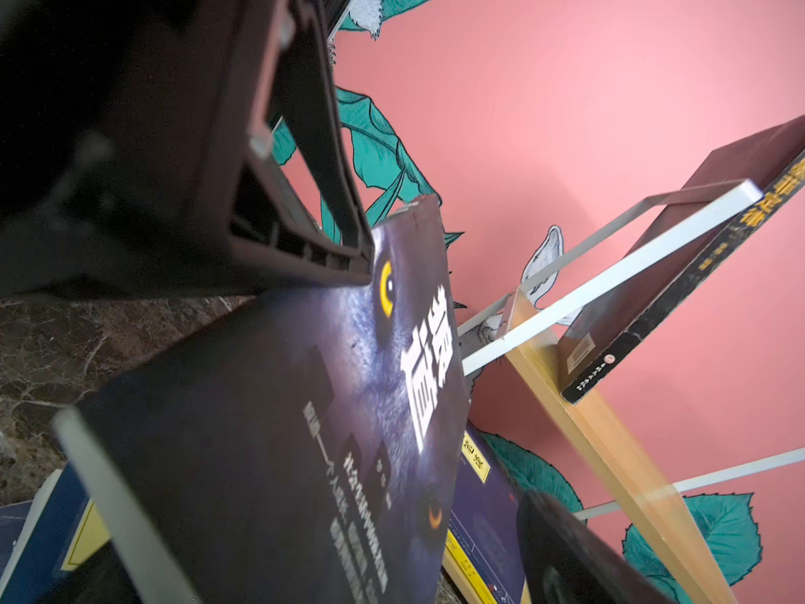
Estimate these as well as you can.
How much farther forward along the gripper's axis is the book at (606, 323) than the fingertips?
0.17 m.
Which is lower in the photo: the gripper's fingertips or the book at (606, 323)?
The gripper's fingertips.
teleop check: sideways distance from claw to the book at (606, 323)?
0.21 m right.
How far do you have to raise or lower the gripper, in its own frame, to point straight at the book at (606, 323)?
0.04 m down.
